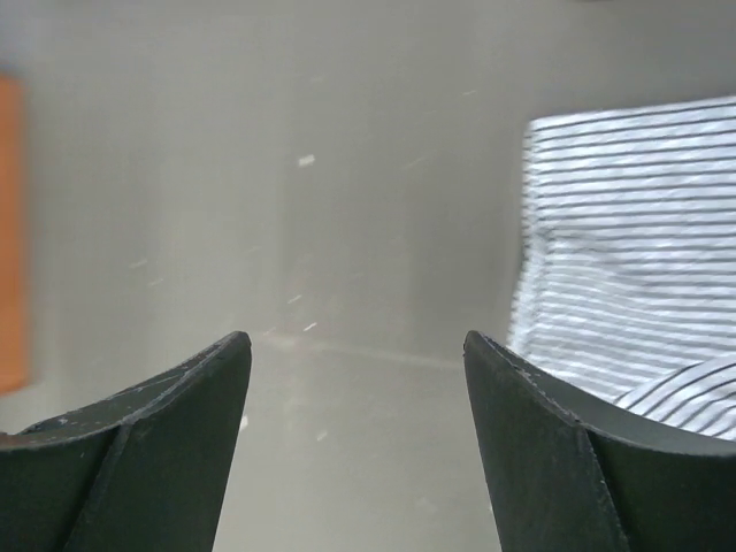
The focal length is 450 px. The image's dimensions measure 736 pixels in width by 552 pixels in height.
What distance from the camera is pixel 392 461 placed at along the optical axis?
0.278 m

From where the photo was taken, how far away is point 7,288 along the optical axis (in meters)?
0.370

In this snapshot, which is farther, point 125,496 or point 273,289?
point 273,289

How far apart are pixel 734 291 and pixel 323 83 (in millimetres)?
249

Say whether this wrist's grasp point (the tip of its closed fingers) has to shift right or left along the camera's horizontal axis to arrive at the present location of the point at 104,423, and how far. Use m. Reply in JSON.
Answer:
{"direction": "left", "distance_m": 0.040}

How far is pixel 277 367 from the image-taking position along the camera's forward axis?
300 millimetres

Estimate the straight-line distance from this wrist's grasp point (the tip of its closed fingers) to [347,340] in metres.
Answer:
0.135

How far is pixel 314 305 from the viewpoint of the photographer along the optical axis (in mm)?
289

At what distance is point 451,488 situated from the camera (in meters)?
0.267

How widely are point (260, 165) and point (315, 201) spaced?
4.7 centimetres

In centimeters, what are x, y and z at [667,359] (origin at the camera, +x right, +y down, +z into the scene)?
(15.3, 4.0, 22.7)

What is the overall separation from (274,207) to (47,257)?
0.214m

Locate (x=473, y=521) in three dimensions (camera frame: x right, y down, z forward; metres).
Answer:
(0.062, 0.143, 0.264)

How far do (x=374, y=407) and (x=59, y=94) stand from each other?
0.342 m

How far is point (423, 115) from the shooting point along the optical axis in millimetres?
259

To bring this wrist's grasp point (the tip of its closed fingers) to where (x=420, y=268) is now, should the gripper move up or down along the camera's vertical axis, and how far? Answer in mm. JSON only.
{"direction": "up", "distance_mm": 27}

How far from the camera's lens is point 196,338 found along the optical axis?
0.320 meters

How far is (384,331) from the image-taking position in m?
0.275

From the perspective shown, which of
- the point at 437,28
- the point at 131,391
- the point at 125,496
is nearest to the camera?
the point at 125,496

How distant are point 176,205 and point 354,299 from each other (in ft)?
0.490

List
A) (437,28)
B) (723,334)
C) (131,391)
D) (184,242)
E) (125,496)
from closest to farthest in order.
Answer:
(125,496) → (131,391) → (723,334) → (437,28) → (184,242)

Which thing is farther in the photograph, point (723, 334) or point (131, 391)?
point (723, 334)

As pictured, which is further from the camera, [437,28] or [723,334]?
[437,28]

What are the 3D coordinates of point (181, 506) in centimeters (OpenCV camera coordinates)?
(-3.9, 4.7, 9.2)

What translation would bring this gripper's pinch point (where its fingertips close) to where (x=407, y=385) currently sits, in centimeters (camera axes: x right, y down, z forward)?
(2.8, 4.4, 12.3)

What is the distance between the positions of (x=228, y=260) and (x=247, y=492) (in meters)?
0.163

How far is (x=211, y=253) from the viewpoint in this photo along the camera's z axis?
312mm
